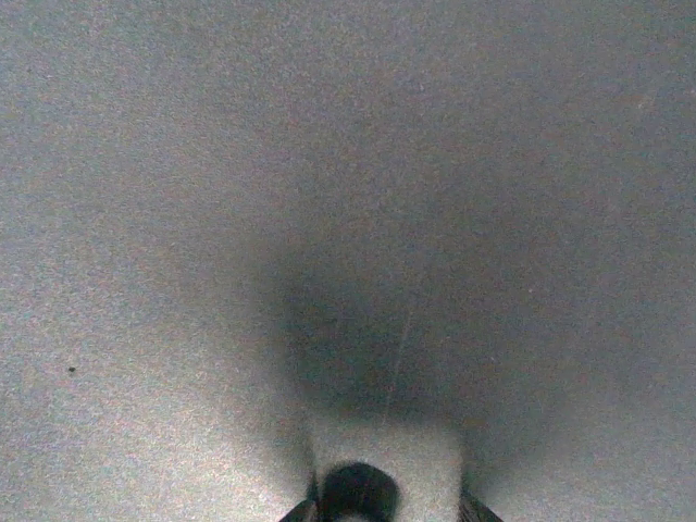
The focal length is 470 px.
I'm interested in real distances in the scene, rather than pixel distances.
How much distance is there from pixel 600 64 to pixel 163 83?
0.289 ft

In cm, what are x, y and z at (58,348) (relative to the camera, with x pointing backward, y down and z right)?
(-10.7, 1.9, -6.4)

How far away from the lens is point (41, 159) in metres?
0.10

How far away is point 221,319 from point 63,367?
0.04m

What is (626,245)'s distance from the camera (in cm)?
9.7

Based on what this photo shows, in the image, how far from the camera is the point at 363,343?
0.10m

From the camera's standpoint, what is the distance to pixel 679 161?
0.306 ft

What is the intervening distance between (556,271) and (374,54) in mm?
59

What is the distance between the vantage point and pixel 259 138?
97 mm

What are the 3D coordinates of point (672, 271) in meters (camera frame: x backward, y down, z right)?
(-0.097, 0.002, 0.070)

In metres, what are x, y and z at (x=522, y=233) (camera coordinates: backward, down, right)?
(-0.097, -0.006, 0.037)

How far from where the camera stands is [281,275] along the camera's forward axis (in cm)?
10.2

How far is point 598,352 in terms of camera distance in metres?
0.10

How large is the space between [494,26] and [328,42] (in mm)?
33

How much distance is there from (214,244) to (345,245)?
2.8 cm

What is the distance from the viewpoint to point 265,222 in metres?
0.10

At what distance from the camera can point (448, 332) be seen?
0.334 feet

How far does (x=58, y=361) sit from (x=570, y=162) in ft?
0.39
